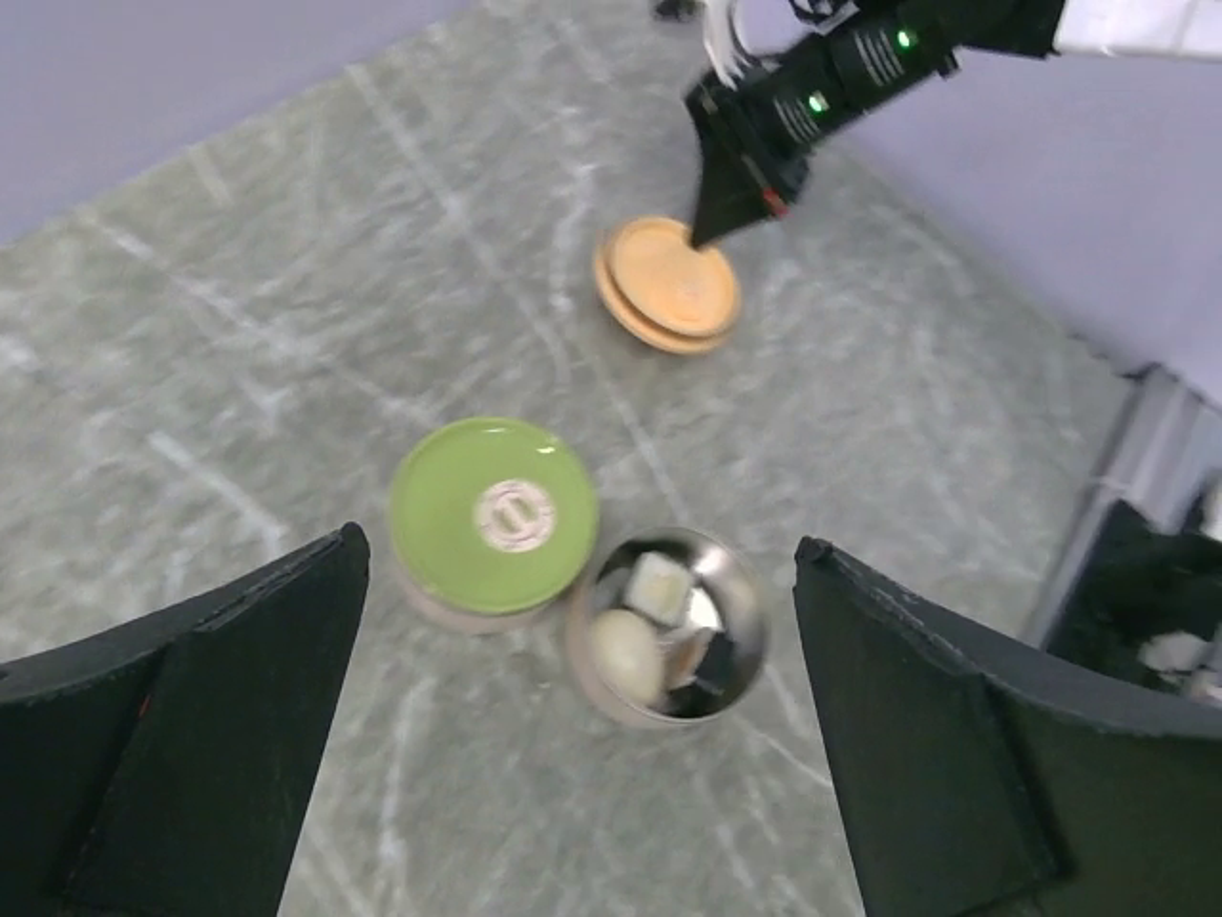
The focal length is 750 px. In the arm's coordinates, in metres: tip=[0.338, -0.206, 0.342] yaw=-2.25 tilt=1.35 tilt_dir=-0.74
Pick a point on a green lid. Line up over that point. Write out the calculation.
Green lid: pixel (493, 501)
Spot straight below the gripper: (454, 734)
Offset right in the image ~ 0.006 m
Offset up in the image ~ 0.118 m
Image right, in the arm's axes = (cos(yaw), sin(yaw)) = (cos(-2.25), sin(-2.25)) = (-0.628, -0.778)
Image up, in the arm's axes = (-sin(yaw), cos(yaw)) = (0.778, -0.628)
Move = offset right * image right + offset up * image up = 0.006 * (-0.628, -0.778) + 0.118 * (0.778, -0.628) = (0.088, -0.079) m
Target = tip + move = (0.338, -0.206) + (0.088, -0.079) = (0.426, -0.285) m
Length of the move = sqrt(0.088**2 + (-0.079)**2) = 0.118 m
Lined up to begin with (within 0.02 m)? 0.118 >= 0.02, so no
